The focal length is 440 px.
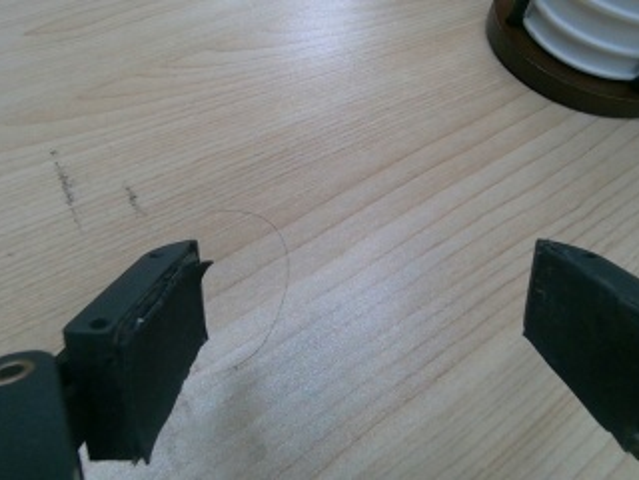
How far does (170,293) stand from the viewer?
8.0 cm

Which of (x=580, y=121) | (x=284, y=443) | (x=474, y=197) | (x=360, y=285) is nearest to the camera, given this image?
(x=284, y=443)

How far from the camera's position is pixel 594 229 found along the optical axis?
0.166 m

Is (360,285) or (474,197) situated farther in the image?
(474,197)

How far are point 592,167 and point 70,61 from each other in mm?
237

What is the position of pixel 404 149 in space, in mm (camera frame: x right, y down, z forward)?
(36, -38, 182)

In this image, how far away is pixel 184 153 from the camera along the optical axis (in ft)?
0.579

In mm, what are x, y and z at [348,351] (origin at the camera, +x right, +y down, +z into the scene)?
(9, 36, 139)

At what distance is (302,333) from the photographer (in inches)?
5.59

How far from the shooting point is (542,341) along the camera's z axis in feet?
0.307

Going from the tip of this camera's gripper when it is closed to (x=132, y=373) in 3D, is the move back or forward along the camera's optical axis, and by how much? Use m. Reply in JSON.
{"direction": "back", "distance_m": 0.047}

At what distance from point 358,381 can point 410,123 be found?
0.113 metres

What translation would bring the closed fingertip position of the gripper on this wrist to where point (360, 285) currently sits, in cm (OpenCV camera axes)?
(0.4, 0.8, 3.7)

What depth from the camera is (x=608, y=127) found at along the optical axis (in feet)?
0.635

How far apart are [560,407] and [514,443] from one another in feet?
0.064

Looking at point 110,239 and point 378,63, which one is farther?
point 378,63

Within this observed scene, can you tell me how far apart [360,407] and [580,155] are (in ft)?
0.467

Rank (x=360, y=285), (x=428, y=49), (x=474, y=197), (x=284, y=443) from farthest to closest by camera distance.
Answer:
1. (x=428, y=49)
2. (x=474, y=197)
3. (x=360, y=285)
4. (x=284, y=443)

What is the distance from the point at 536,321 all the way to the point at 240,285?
92 mm

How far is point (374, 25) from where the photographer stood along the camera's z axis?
22.3 cm

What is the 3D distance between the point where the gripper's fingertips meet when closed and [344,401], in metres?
0.045

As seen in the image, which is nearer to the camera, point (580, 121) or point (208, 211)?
point (208, 211)

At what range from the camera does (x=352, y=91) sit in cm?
19.8

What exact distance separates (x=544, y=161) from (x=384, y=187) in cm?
7.1

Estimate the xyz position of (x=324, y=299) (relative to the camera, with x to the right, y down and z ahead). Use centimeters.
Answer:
(0.2, 2.0, 14.8)

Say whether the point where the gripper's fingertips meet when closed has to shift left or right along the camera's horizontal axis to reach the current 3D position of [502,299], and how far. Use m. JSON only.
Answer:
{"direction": "right", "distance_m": 0.054}

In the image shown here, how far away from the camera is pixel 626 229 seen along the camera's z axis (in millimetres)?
167
